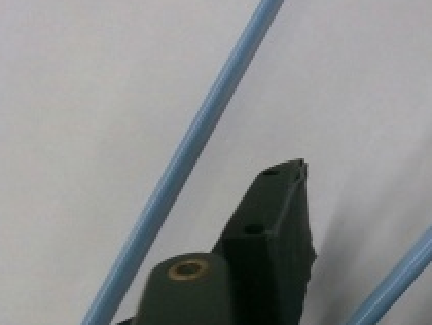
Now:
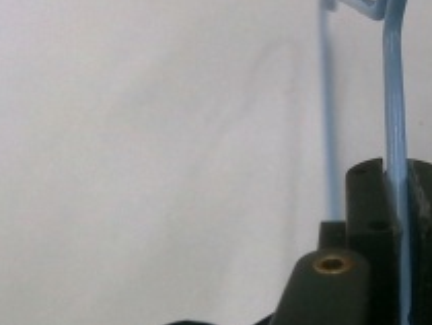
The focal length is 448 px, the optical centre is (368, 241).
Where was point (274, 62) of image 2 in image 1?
out of view
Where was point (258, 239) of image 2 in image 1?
out of view
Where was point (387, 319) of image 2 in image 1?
on the gripper
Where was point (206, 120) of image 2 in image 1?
out of view
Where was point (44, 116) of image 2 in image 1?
out of view
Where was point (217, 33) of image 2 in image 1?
out of view
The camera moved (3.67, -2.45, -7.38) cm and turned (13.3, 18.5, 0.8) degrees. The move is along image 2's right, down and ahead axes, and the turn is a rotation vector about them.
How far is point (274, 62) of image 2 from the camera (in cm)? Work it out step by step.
Match in image 1: out of view, so can't triangulate
Depth ≈ 29.2 cm
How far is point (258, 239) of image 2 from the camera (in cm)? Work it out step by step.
Match in image 1: out of view, so can't triangulate
Depth ≈ 22.0 cm
